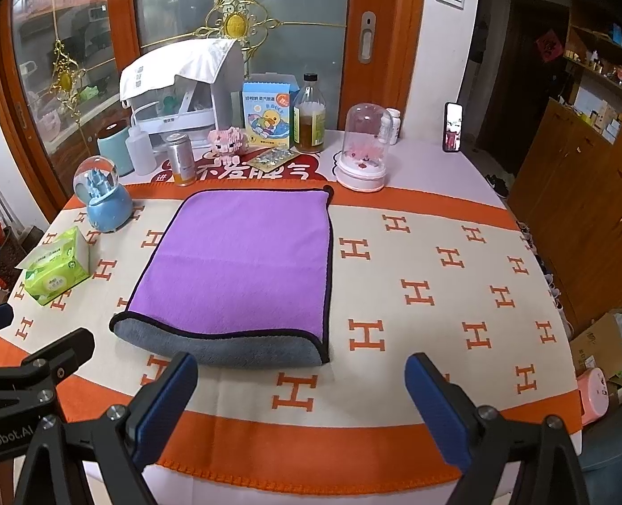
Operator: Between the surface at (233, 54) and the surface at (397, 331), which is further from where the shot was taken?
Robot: surface at (233, 54)
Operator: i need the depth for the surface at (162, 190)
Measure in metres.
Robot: 0.531
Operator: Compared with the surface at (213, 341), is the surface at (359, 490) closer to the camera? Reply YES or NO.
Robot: YES
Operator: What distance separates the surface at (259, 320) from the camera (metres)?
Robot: 0.338
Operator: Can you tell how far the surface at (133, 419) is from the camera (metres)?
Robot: 0.063
